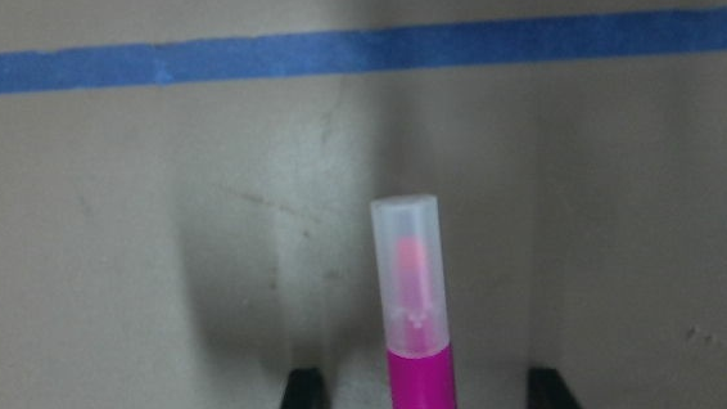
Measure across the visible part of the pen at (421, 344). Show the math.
Real span ≈ 1.5 cm
Edge pixels: (387, 348), (449, 342)
Span in the image = √((449 − 387)² + (348 − 342)²) = 62 px
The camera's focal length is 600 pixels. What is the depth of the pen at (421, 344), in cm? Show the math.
Distance from the camera = focal length × real span / span in the image = 600 × 1.5 / 62 = 14.5 cm
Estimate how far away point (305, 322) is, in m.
0.151
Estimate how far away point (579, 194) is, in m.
0.142
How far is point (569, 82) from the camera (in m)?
0.139
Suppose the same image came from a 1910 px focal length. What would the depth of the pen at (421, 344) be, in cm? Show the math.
Distance from the camera = focal length × real span / span in the image = 1910 × 1.5 / 62 = 46.2 cm
